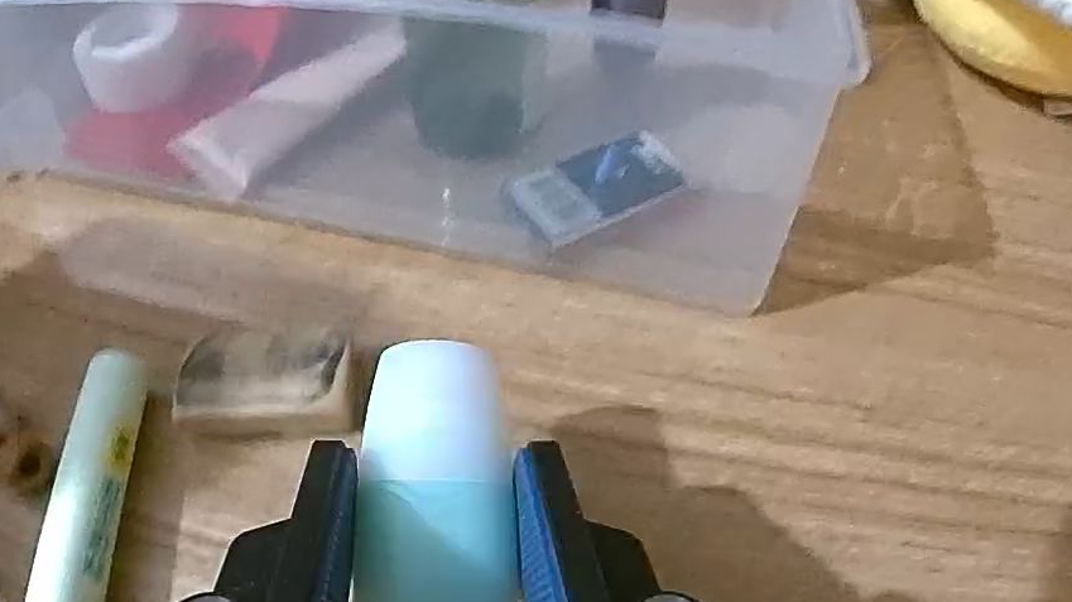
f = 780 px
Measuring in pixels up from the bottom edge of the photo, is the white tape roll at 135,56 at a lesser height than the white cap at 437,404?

no

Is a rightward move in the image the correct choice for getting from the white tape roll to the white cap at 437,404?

yes

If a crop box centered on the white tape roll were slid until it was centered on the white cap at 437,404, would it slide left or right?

right

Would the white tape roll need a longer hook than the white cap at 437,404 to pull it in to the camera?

yes

